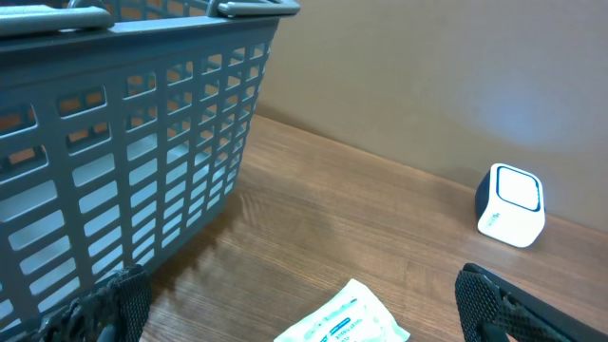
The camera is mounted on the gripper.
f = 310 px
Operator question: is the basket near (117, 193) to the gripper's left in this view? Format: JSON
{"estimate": true}

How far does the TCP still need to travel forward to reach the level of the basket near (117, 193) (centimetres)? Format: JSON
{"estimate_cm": 11.4}

